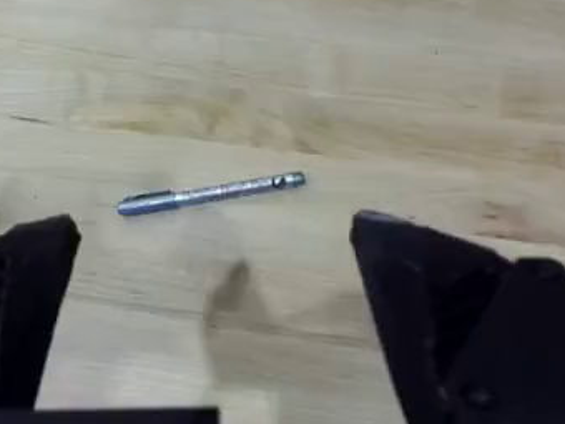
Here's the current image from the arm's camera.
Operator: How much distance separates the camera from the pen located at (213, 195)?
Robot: Approximately 45.4 cm.
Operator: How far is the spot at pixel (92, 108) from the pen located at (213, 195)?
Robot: Approximately 12.4 cm.
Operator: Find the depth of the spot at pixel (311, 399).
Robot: Approximately 43.5 cm.
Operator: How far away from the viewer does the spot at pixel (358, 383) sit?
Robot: Approximately 43.7 cm.
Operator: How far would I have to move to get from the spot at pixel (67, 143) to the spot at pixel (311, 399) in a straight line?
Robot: Approximately 26.7 cm.
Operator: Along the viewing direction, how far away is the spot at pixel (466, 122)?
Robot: Approximately 47.0 cm.
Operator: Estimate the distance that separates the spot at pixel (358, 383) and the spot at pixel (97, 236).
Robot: Approximately 21.7 cm.
